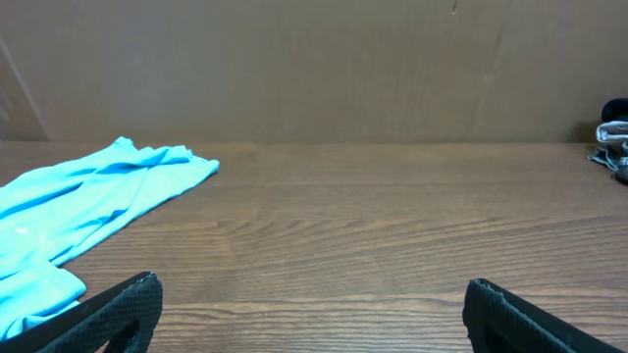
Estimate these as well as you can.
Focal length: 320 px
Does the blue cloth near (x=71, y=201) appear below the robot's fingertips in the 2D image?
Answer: No.
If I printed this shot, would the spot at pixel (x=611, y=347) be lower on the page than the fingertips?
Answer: Yes.
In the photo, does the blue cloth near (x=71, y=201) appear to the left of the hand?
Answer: Yes.
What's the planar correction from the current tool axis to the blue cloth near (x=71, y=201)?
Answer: 31.1 centimetres left / 13.3 centimetres down.
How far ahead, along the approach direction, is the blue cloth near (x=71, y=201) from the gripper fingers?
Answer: 27.6 centimetres.
